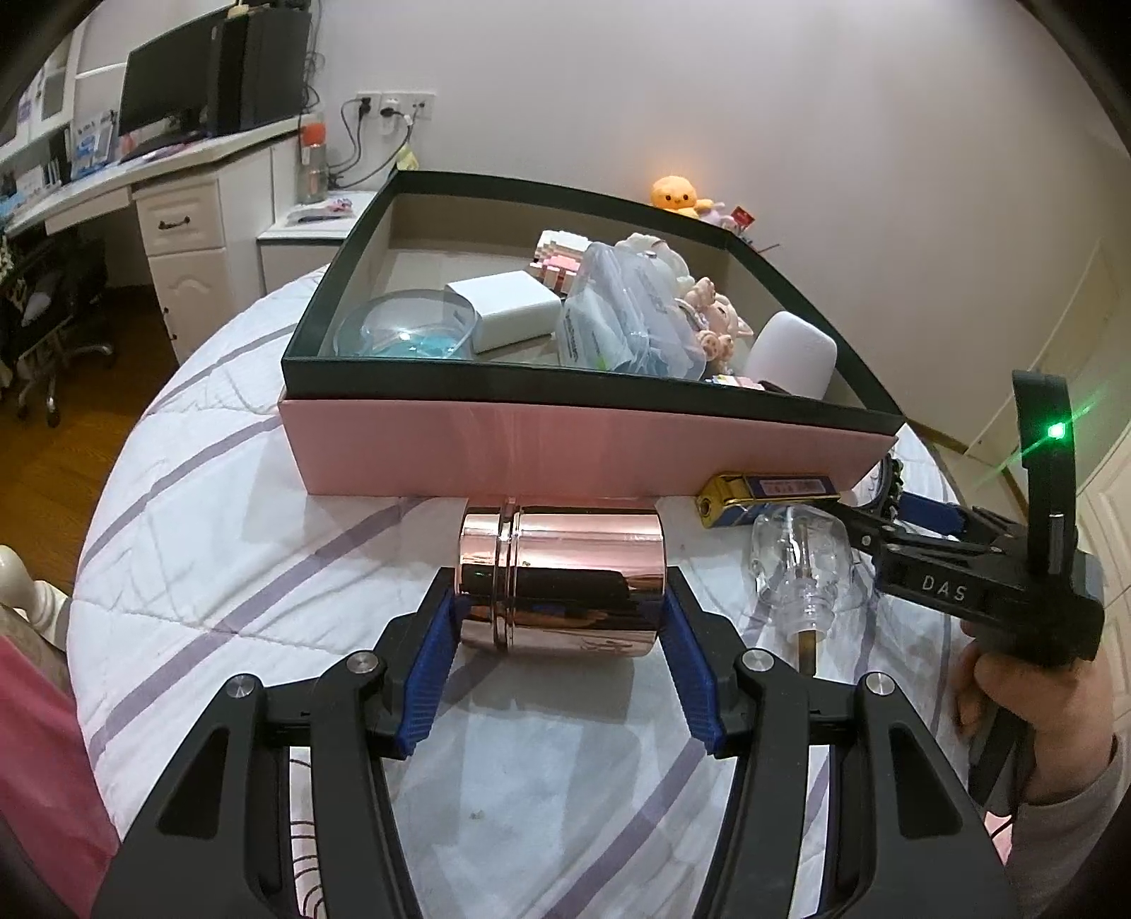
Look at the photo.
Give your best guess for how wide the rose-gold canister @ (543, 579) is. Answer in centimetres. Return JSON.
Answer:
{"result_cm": 5.2}
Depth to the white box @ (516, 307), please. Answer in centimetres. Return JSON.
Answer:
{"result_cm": 20.1}
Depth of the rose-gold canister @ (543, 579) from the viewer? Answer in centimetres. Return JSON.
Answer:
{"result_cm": 10.4}
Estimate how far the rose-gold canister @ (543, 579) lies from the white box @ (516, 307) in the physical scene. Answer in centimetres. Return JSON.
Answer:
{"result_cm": 14.3}
